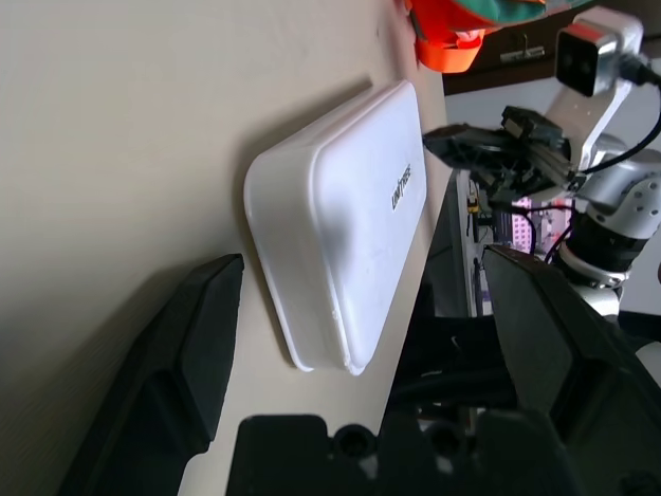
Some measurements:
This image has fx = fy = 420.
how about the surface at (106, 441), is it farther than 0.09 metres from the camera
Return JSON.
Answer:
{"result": false}
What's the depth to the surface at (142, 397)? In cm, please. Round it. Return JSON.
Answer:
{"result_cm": 7}
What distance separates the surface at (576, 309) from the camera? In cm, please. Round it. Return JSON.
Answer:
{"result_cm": 8}
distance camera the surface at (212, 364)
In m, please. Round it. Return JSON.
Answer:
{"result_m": 0.09}
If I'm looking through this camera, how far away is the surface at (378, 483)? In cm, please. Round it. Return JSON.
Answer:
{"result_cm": 5}
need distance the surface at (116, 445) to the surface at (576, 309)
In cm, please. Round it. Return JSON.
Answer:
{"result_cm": 9}
